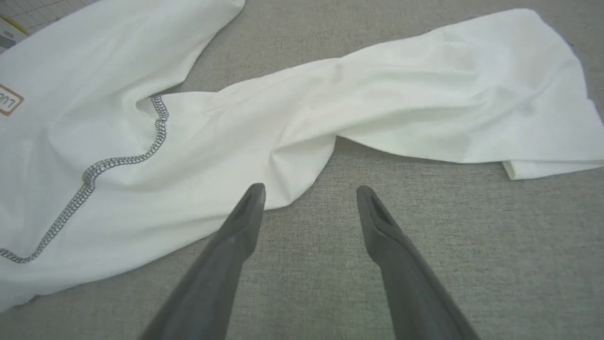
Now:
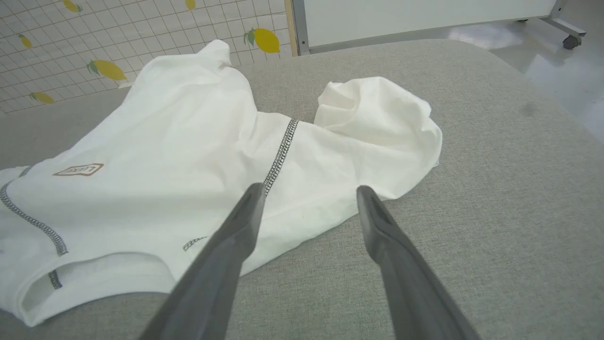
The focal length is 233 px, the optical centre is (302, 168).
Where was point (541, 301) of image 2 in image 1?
out of view
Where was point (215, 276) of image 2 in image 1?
on the gripper
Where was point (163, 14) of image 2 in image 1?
out of view
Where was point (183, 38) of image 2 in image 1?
out of view
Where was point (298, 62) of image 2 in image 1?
out of view
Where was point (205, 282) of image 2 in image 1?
on the gripper
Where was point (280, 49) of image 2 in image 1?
out of view
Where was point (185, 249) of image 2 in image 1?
hidden
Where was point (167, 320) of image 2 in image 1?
on the gripper
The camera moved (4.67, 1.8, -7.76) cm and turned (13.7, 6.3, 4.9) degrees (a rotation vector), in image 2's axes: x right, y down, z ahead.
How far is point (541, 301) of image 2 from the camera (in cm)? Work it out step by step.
In image 1: out of view, so can't triangulate
Depth ≈ 14.7 cm
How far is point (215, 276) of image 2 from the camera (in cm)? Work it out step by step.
In image 1: it moves with the camera, so can't triangulate
Depth ≈ 6.8 cm
